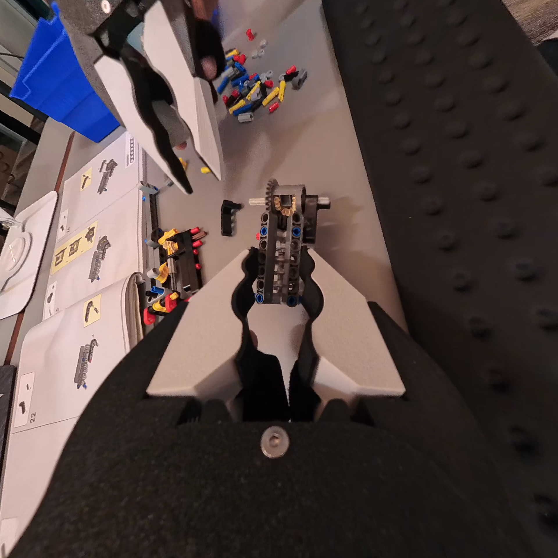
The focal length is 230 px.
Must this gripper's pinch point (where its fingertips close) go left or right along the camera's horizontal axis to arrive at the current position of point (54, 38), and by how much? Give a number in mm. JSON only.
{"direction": "left", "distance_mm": 385}

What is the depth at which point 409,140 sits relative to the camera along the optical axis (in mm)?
143

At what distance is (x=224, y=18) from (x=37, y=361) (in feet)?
1.68

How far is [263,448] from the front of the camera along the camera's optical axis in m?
0.05

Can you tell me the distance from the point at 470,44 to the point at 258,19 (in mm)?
275

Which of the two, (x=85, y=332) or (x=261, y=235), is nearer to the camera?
(x=261, y=235)

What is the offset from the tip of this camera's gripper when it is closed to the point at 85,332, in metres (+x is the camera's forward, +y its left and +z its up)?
(0.095, 0.205, -0.071)

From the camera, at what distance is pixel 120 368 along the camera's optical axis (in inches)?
2.69

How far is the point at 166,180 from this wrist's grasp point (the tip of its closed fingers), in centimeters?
21.0

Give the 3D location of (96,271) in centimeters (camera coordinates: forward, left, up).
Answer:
(28.7, 22.4, 0.9)

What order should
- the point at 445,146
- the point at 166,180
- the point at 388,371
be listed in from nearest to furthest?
the point at 388,371, the point at 445,146, the point at 166,180

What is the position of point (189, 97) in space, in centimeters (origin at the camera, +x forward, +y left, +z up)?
(16.0, 6.1, 12.3)

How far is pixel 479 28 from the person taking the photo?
0.14 m

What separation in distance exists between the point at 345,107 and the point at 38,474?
0.45 meters

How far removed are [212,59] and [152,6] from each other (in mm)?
42

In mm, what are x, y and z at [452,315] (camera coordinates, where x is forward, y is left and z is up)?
(112, -82, -17)

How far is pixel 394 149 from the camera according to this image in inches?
5.81

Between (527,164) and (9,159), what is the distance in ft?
15.80

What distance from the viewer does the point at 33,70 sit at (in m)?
0.30

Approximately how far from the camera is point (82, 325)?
251 millimetres

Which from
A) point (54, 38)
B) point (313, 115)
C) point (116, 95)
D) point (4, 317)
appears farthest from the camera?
point (54, 38)

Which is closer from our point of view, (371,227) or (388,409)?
(388,409)

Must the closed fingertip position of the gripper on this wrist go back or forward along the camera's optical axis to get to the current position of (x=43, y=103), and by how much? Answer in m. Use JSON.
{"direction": "forward", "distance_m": 0.180}

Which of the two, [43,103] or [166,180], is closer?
[166,180]

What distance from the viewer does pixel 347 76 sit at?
0.19 meters

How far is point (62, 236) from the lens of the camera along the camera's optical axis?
0.36 meters

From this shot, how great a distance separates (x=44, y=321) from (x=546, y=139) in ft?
1.55
